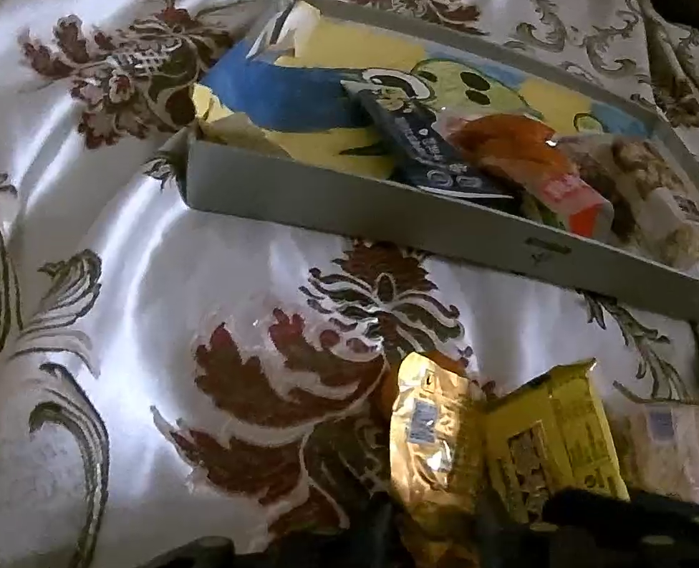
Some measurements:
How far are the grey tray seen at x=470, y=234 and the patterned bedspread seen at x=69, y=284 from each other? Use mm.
approximately 170 millimetres
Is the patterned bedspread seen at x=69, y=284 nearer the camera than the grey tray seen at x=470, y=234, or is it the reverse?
the patterned bedspread
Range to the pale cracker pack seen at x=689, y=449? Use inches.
approximately 7.9 inches
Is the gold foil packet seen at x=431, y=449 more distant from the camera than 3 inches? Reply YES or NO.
YES
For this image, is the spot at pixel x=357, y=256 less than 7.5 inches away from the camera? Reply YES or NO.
NO
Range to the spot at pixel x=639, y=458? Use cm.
approximately 20.2 centimetres
